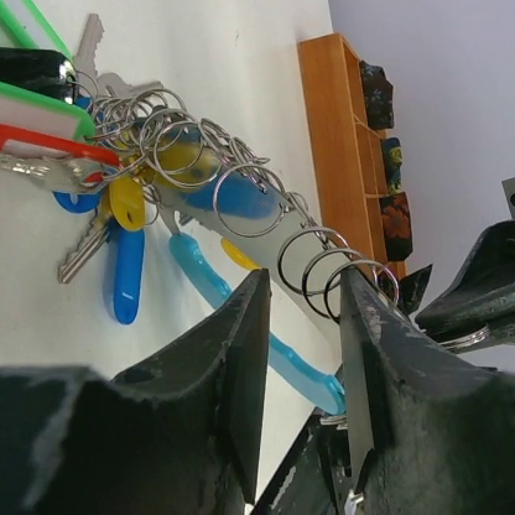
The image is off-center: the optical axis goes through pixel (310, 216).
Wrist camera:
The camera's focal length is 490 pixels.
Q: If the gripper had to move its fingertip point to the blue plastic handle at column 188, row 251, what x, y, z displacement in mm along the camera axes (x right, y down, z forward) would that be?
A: (-57, -2, 86)
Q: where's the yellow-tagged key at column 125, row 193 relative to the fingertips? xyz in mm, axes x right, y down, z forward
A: (-70, -28, 39)
